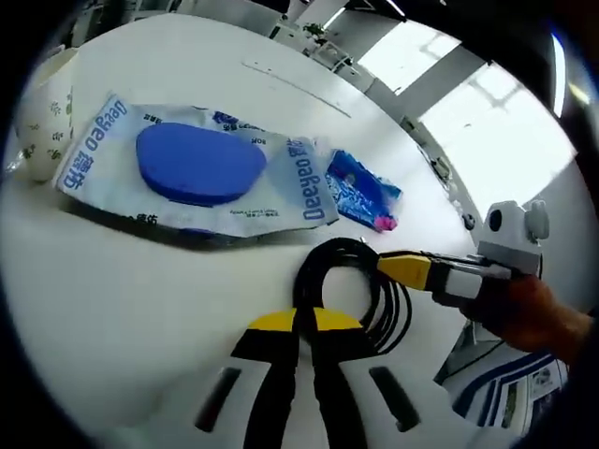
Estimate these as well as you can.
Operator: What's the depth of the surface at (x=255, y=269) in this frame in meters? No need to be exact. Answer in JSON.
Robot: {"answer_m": 0.12}
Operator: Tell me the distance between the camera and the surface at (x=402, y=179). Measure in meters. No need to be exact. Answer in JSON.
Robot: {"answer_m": 0.45}
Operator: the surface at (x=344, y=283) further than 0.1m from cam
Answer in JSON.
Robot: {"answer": true}
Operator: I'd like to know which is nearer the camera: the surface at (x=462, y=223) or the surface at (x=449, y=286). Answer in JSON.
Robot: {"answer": "surface at (x=449, y=286)"}
